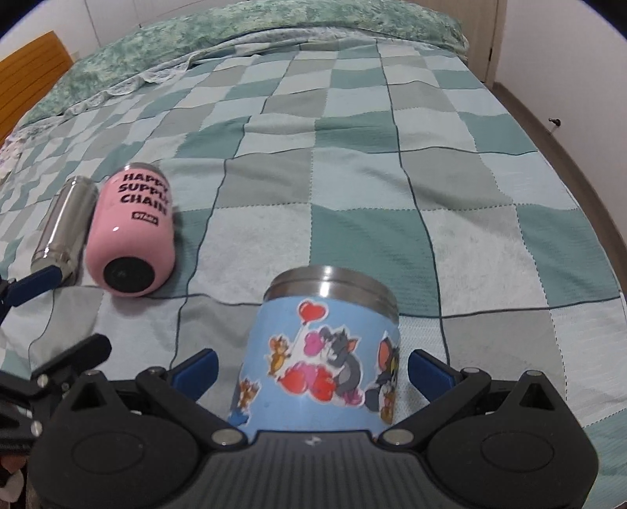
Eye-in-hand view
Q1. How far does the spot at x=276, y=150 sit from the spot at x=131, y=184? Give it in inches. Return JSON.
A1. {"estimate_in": 6.7}

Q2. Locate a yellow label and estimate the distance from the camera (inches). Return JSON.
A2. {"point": null, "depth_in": null}

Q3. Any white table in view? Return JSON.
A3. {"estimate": false}

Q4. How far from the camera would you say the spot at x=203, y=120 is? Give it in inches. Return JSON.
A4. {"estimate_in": 15.2}

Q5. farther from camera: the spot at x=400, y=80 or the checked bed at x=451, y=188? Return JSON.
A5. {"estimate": "spot at x=400, y=80"}

